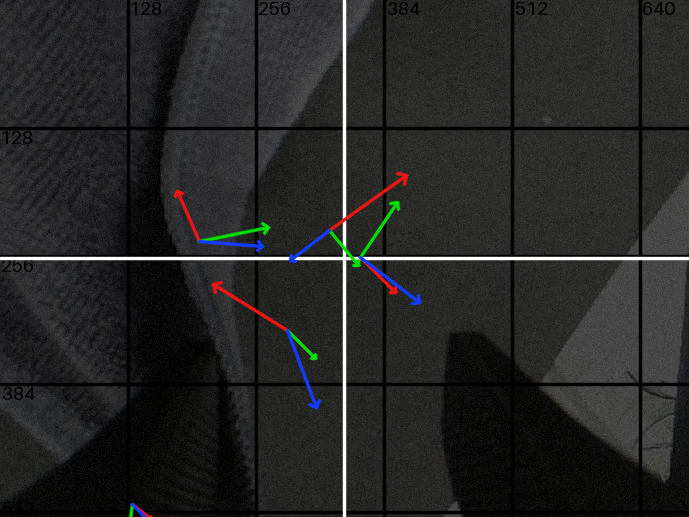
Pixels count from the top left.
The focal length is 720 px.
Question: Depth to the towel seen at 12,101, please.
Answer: Somewhere near 111 millimeters.

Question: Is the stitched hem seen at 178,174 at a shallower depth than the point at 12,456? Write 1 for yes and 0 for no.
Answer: 1

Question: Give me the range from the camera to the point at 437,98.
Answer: Maybe 152 millimeters.

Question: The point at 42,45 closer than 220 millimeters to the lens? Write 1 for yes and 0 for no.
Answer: 1

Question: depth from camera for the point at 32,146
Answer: About 116 millimeters.

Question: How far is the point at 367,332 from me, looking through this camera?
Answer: 186 millimeters from the camera.

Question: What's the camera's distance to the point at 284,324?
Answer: The point at 284,324 sits about 174 millimeters away.

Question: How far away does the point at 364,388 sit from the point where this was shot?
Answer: 198 millimeters, roughly.

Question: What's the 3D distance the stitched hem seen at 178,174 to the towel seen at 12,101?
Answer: 29 millimeters or so.

